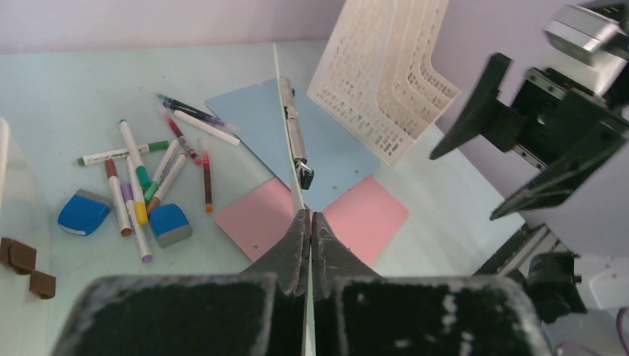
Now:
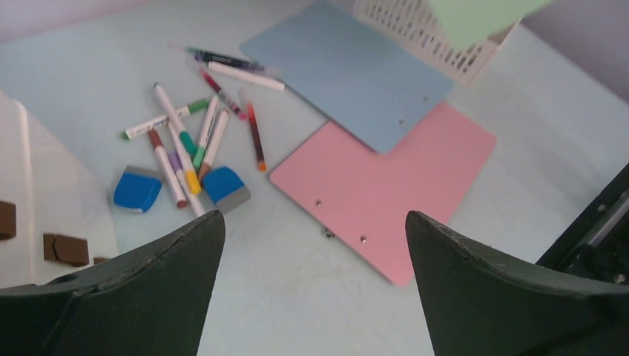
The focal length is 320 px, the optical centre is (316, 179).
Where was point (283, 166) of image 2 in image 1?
[228, 211]
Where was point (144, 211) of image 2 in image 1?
[87, 233]
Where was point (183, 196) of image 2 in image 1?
[129, 225]
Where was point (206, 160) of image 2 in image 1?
[157, 195]
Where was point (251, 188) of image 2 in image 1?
[194, 227]
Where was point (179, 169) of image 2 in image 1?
[129, 199]
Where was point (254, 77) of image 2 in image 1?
[214, 130]
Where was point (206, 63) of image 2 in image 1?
[172, 110]
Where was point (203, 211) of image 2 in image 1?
[145, 241]
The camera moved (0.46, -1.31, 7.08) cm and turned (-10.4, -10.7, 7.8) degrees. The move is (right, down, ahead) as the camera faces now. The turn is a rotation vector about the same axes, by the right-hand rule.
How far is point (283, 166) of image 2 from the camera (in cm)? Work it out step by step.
Same point in image 1: (228, 211)
Lens distortion: small
Without the rotation = (228, 211) rotated by (10.4, 10.7, -7.8) degrees = (291, 160)
Shift in x = 291 − 283 = 8 px, too small to triangulate
Depth ≈ 43.5 cm
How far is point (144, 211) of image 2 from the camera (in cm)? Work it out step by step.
Same point in image 1: (87, 233)
Lens distortion: small
Without the rotation = (87, 233) rotated by (10.4, 10.7, -7.8) degrees = (175, 195)
Shift in x = 175 − 144 = 31 px
Pixels from centre = 175 − 316 = -141 px
Depth = (focal length × move right − pixels from centre × move ahead) ÷ shift = (320 × 0.46 − (-141) × 7.08) ÷ 31 = (147.2 − (-998.28)) ÷ 31 = 1145.48 ÷ 31 = 37.0 cm
